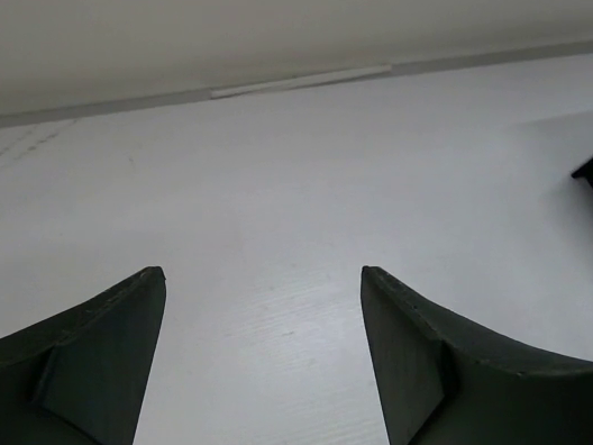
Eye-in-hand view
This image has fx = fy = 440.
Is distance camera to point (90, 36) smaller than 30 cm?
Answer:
no
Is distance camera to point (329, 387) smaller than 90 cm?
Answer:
yes
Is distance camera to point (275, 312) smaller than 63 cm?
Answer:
yes
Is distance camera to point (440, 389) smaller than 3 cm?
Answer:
no
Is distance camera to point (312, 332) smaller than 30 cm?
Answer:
no
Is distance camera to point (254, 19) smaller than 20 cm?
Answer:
no
